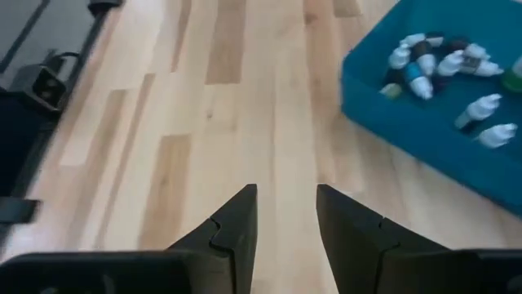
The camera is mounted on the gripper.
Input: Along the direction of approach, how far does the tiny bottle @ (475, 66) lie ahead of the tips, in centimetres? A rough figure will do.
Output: 21 cm
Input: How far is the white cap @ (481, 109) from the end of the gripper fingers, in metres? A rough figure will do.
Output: 0.25 m
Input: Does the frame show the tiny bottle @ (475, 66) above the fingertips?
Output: yes
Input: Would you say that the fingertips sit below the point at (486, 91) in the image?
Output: yes
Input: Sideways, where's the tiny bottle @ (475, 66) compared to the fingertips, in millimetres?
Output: right 230 mm
